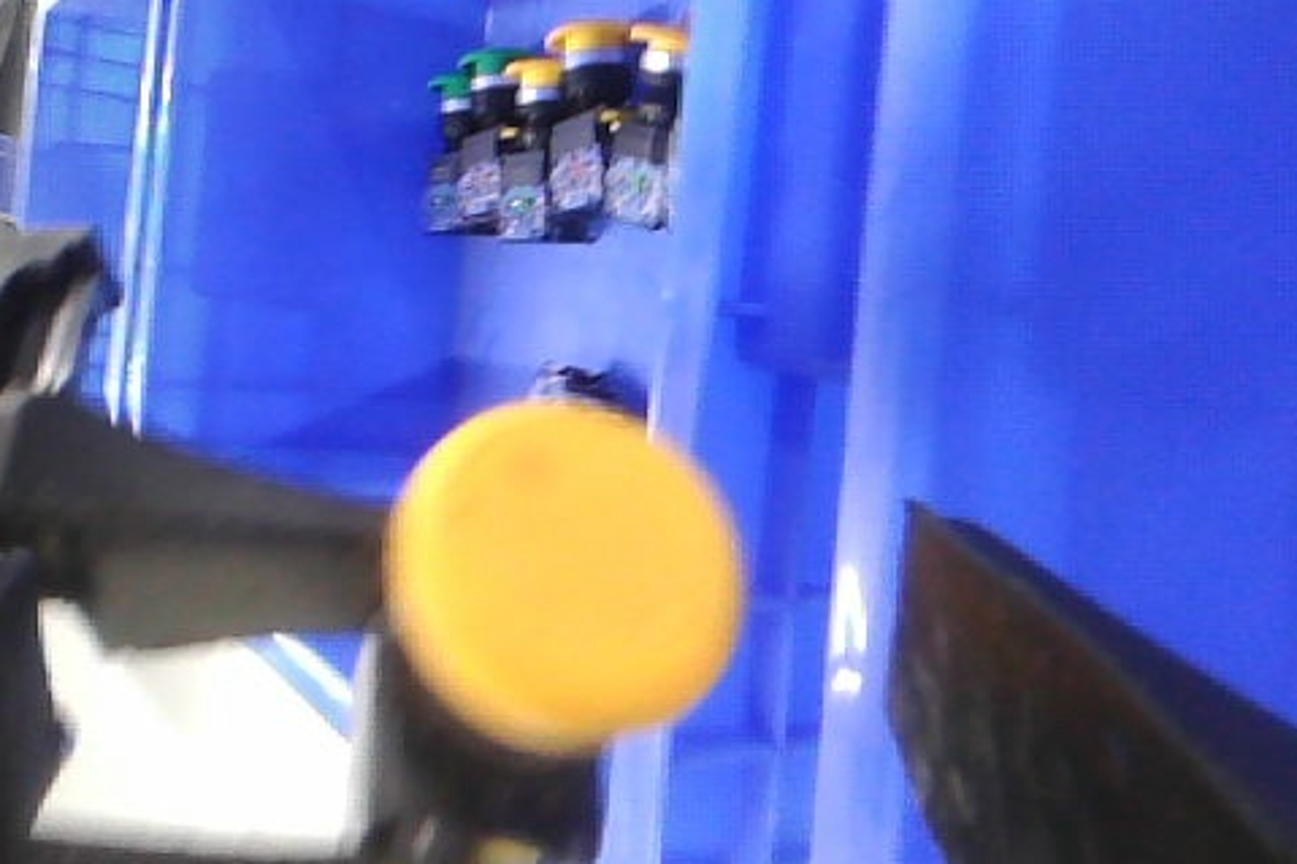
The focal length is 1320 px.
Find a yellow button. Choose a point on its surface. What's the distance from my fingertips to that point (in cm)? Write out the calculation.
Where the fingertips would meet: at (467, 633), depth ≈ 11.7 cm
Yellow button: at (567, 564), depth ≈ 13.9 cm
Ahead = object depth - fingertip depth = 13.9 - 11.7 = 2.2 cm
Right of the fingertips ≈ 1.1 cm
Down from the fingertips ≈ -0.1 cm
Distance = √(ahead² + right² + down²) = √(2.2² + 1.1² + (-0.1)²) = 2.5 cm
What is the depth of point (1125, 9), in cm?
19.6
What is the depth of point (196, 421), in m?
0.614
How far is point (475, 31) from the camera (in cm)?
66.5
